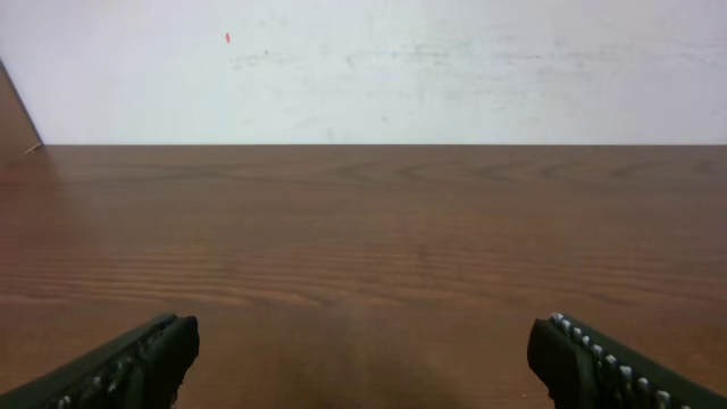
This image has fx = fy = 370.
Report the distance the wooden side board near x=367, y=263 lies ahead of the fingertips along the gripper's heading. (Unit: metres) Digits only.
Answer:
0.233
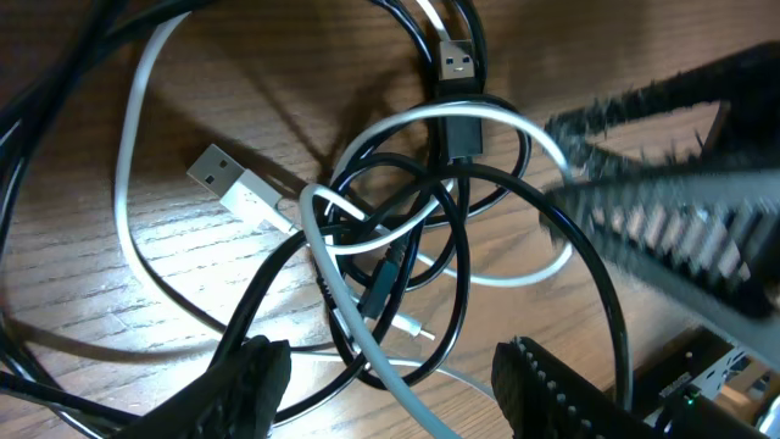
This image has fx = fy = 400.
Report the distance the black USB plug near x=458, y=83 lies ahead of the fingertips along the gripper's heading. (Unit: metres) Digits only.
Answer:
0.084
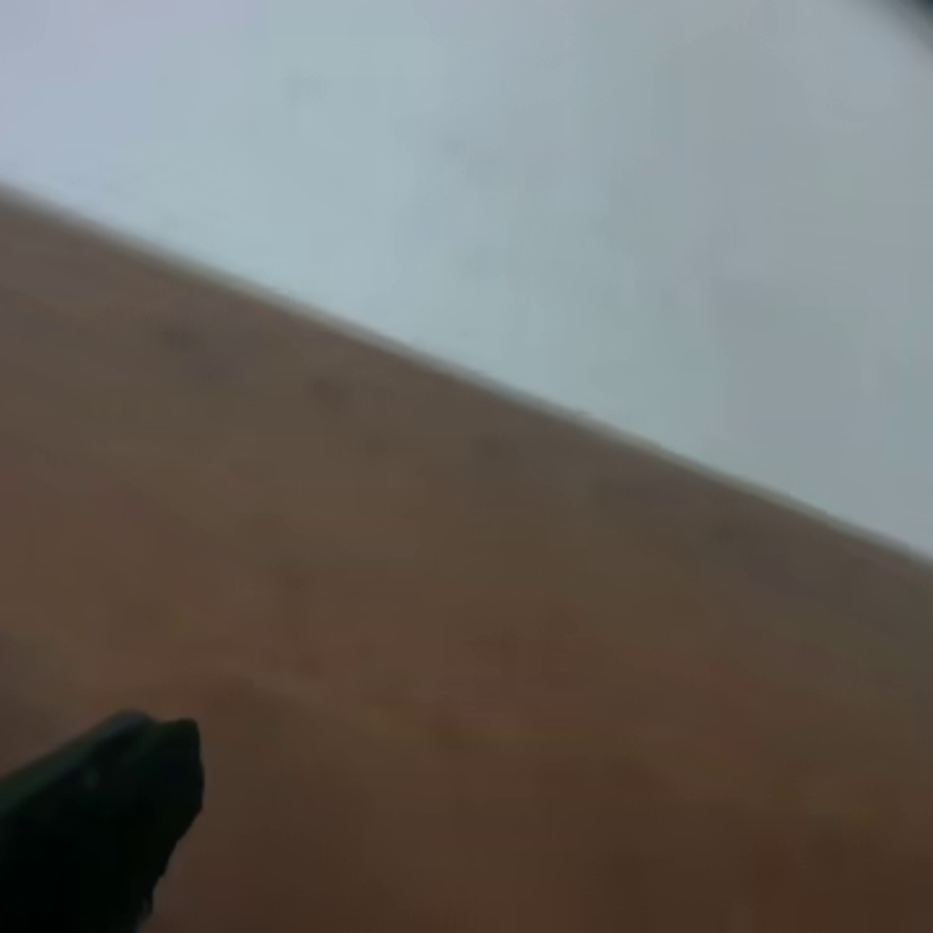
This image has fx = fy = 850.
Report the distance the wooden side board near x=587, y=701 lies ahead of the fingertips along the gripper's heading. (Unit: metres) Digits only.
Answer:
0.240
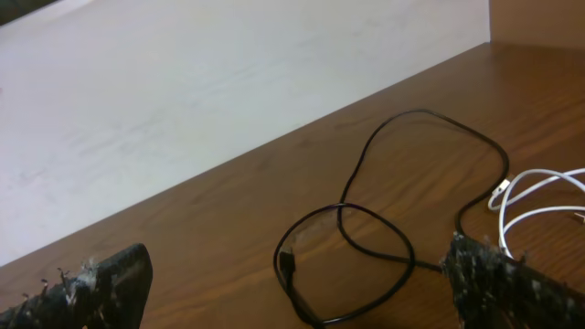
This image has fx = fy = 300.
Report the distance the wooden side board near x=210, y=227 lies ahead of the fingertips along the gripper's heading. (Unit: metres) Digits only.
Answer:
0.295
